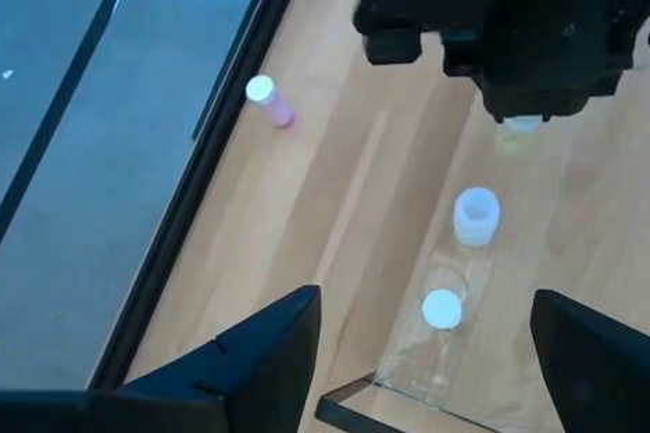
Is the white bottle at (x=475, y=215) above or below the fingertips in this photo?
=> The white bottle at (x=475, y=215) appears above the fingertips in the photo.
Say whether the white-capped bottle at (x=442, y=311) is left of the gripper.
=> no
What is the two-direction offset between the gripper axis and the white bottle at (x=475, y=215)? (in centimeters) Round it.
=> To line the gripper up with the white bottle at (x=475, y=215) in its own frame, it should move 5 cm to the right and 4 cm down.
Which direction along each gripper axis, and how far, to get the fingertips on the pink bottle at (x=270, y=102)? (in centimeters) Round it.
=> To get to the pink bottle at (x=270, y=102): 12 cm to the left, 3 cm up and 35 cm forward.
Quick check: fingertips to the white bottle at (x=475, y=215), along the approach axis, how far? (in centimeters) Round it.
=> Looks like 21 cm.
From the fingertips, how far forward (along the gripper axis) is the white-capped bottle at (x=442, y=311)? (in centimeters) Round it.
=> 17 cm in the pointing direction.
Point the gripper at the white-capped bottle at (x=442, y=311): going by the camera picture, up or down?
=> Direction: down.
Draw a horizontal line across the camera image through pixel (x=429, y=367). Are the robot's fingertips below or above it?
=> In the camera image, the robot's fingertips are above pixel (x=429, y=367).
